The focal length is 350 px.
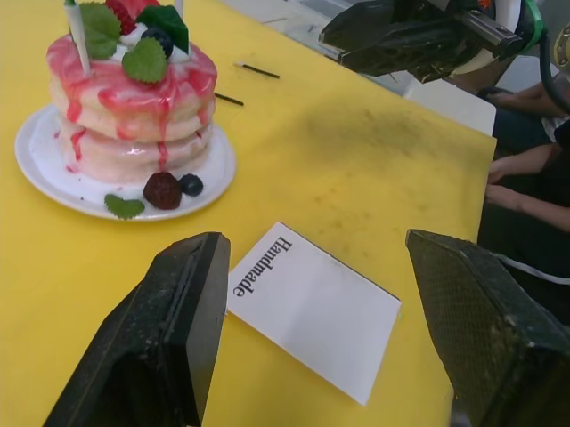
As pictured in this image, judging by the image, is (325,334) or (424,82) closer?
(325,334)

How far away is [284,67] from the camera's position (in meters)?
0.39

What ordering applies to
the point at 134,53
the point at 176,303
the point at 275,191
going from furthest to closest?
the point at 275,191
the point at 134,53
the point at 176,303

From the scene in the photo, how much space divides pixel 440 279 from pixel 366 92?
37.4 cm

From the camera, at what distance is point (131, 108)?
0.494ft

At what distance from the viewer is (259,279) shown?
169mm

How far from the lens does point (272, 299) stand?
0.16 meters

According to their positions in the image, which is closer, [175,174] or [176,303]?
[176,303]

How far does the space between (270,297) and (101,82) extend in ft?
0.40

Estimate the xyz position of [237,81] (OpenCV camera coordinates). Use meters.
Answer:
(-0.046, -0.127, 0.331)

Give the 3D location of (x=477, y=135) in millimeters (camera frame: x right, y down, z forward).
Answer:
(253, -105, 457)

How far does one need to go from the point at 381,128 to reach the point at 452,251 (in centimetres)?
30.5

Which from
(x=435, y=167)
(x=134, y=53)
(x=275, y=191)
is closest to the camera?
(x=134, y=53)

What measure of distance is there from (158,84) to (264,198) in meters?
0.09

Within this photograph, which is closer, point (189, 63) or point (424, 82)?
point (189, 63)

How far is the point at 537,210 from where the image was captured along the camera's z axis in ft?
2.12

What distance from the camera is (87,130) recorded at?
6.42 inches

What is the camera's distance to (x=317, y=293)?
172 mm

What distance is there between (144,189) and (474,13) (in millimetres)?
204

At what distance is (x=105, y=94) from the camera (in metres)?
0.15

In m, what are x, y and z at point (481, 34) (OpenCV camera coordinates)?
(0.108, -0.100, 0.191)

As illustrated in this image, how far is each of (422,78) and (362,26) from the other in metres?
0.07

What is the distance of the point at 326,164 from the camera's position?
0.28 meters
